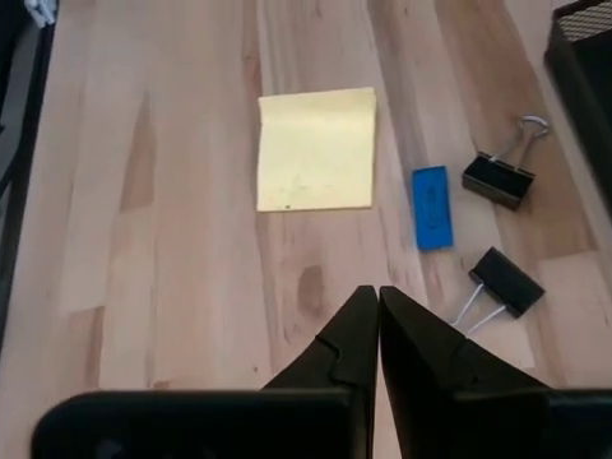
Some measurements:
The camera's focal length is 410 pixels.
> Which is closest to the camera between the spot at (335,332) and the spot at (213,328)?
spot at (335,332)
> What depth would a depth sensor at the camera report for the spot at (337,246), in cm? No need to be exact. Number only.
24
> Estimate the camera's range to the spot at (537,290). [cm] No need to be exact. Number only.
18
> ok so the spot at (444,284) and the spot at (103,246), which one is further away from the camera in this shot
spot at (103,246)
> Please tell me the depth of the spot at (467,309) as seen from the camera. [cm] No need to be exact. Number only.
20
> Find the distance between the spot at (213,328) and the spot at (537,290). [cm] No need to be exact. Number only.
18
